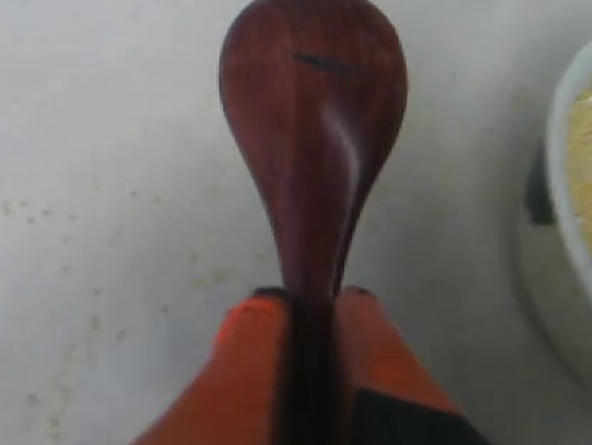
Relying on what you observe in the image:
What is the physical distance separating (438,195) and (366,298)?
11.2cm

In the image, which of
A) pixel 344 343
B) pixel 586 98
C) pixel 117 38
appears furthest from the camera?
pixel 117 38

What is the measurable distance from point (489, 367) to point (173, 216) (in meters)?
0.096

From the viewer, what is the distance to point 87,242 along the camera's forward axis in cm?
18.1

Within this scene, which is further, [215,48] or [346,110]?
[215,48]

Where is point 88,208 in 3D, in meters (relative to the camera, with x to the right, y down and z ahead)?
(-0.053, -0.004, 0.184)

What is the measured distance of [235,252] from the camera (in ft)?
0.628

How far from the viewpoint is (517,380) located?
202 millimetres

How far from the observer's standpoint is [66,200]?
18.3 cm

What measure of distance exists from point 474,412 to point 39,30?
16.0 cm

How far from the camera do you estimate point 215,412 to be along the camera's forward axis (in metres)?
0.080

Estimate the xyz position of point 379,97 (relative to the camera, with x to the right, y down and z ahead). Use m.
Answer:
(0.015, -0.022, 0.125)

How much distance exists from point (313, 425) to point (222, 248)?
0.300ft

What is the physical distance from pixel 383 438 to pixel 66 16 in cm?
17.0

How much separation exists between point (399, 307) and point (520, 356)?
38 mm

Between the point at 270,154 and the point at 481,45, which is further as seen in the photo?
the point at 481,45

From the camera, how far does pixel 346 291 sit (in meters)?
0.116

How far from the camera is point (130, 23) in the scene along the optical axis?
210mm

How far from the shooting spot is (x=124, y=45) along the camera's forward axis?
206 millimetres

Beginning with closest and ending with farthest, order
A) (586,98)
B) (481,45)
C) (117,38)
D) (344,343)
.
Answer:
(344,343), (586,98), (117,38), (481,45)

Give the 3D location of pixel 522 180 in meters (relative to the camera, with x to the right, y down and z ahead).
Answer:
(0.074, -0.014, 0.231)

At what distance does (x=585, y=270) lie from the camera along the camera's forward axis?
0.160 m

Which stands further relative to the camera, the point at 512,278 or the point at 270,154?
the point at 512,278
